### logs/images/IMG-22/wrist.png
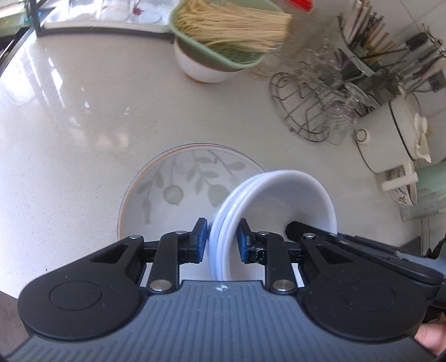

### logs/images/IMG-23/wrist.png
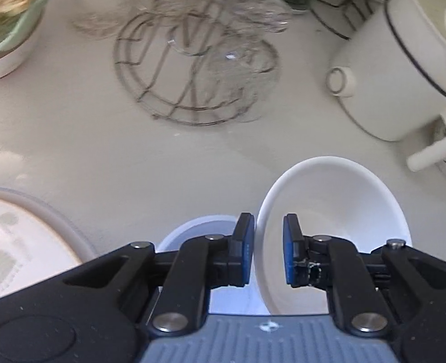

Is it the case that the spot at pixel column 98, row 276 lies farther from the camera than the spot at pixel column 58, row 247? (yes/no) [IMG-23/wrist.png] No
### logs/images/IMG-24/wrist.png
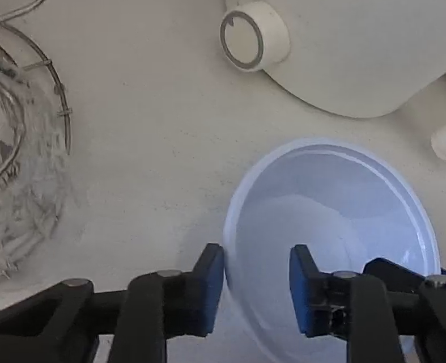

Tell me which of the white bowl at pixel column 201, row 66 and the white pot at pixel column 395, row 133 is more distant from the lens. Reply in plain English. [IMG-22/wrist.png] That's the white pot.
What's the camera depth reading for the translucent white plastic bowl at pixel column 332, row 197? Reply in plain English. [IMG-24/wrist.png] It's about 0.217 m away.
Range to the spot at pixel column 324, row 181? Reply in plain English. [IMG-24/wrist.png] About 0.211 m.
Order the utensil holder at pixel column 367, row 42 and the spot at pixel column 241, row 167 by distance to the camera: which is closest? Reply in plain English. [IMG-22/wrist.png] Closer: the spot at pixel column 241, row 167
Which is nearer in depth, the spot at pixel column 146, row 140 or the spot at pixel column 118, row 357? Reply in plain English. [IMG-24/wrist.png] That's the spot at pixel column 118, row 357.
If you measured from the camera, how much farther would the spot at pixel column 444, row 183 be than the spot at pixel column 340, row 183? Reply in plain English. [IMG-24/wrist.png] The spot at pixel column 444, row 183 is 0.075 m farther back.
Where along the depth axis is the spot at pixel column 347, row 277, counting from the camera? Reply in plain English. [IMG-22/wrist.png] 0.057 m from the camera.
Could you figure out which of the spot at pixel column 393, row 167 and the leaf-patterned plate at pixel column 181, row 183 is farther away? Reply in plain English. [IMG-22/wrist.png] The spot at pixel column 393, row 167 is further.
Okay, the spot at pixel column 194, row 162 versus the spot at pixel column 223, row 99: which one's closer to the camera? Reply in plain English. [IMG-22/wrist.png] The spot at pixel column 194, row 162, by the look of it.
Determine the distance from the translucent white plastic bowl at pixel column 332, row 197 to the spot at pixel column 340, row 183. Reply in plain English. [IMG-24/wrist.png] My estimate is 0.010 m.
